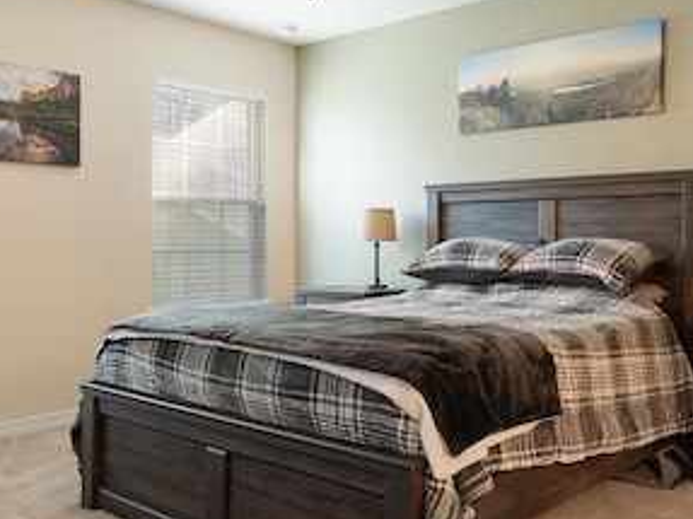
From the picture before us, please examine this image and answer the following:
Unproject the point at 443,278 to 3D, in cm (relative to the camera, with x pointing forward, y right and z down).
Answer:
(414, 55, 11)

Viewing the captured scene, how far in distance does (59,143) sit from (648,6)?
335 cm

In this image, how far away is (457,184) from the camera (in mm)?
4563

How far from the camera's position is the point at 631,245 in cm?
359

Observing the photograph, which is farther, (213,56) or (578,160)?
(213,56)

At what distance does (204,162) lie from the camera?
515cm

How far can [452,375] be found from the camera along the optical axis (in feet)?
6.67

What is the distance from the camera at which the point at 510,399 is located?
2191 millimetres

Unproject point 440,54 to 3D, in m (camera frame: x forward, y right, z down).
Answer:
(4.77, 0.62, -1.33)

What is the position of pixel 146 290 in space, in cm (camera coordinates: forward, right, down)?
(479, -127, 20)

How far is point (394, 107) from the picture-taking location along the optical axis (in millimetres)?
5014

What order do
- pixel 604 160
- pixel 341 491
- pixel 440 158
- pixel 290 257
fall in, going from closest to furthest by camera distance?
pixel 341 491 → pixel 604 160 → pixel 440 158 → pixel 290 257

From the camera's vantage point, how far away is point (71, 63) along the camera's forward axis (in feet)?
14.4

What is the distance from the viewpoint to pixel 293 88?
5.67m

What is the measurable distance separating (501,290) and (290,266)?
2209mm

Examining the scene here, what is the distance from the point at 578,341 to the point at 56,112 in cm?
321

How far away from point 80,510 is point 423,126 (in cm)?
308

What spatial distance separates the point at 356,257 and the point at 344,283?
220 mm

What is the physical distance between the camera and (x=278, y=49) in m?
5.56

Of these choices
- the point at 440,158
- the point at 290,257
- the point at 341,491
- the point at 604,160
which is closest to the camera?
the point at 341,491

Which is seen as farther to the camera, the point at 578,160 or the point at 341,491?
the point at 578,160

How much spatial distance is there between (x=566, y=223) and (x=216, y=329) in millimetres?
2261

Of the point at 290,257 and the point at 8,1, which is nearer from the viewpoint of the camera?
the point at 8,1
